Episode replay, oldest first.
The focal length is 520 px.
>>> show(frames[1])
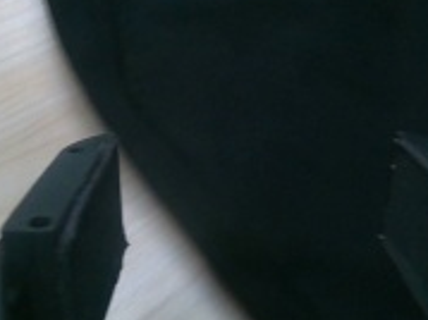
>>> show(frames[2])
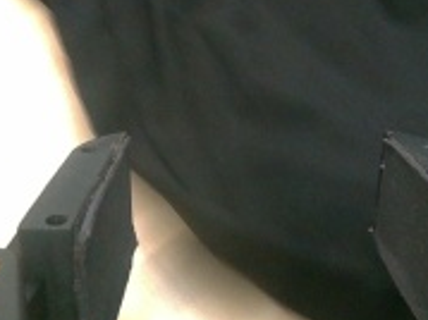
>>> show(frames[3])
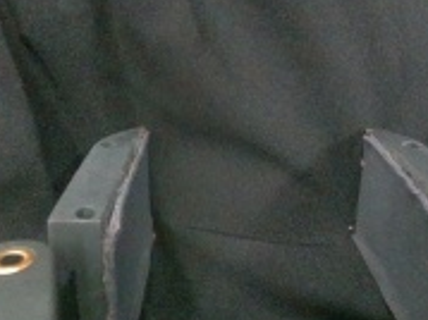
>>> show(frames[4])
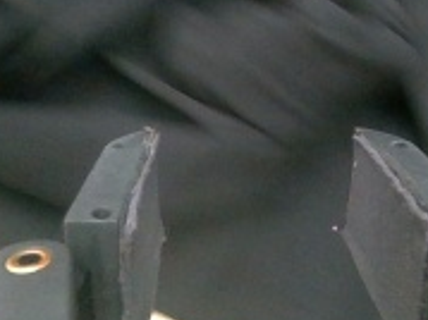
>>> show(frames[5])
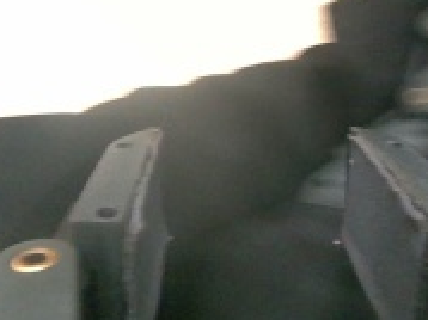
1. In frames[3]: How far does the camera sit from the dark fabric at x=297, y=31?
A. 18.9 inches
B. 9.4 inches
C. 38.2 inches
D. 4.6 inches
D
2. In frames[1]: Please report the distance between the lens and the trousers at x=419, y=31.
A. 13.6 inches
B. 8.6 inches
B
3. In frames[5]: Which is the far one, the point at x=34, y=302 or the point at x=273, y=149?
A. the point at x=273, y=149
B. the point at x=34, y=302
A
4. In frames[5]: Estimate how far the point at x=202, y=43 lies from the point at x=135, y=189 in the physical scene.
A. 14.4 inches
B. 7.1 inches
B
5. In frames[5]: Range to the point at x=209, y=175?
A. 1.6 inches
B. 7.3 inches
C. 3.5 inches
B
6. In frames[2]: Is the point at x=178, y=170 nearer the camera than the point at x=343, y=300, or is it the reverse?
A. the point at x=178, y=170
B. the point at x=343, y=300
B
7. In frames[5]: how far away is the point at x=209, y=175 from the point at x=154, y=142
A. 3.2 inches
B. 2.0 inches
A
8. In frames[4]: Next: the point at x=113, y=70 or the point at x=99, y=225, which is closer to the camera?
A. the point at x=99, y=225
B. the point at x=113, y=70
A
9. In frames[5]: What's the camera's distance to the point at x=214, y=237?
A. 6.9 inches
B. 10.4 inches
A
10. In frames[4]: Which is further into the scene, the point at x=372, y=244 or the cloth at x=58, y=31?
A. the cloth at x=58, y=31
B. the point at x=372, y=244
A
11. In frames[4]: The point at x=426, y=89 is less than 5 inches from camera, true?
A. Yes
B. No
B
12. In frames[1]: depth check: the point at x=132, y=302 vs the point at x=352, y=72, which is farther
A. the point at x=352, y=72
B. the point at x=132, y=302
A
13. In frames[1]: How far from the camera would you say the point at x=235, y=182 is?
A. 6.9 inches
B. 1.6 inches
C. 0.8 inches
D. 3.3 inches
A
